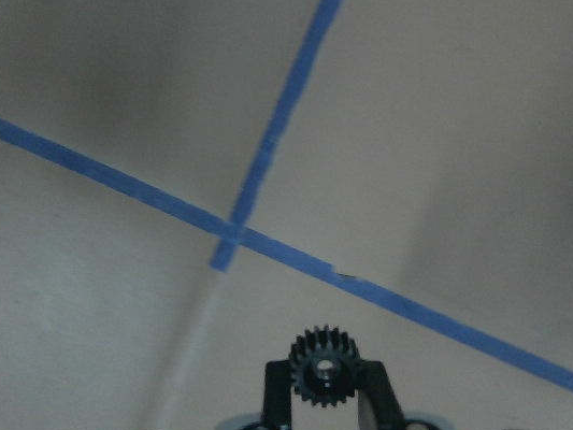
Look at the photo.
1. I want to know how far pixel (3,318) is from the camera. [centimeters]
Estimated at 27.2 centimeters.
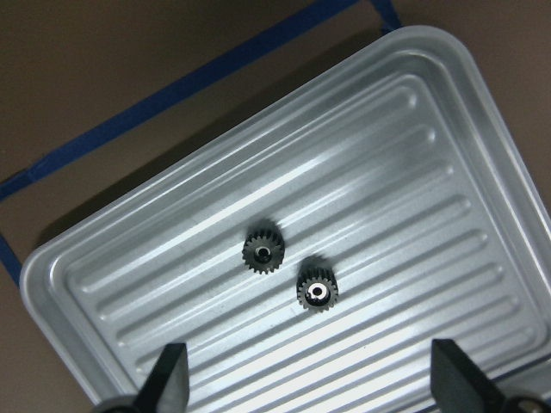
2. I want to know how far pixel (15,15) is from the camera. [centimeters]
Estimated at 20.1 centimeters.
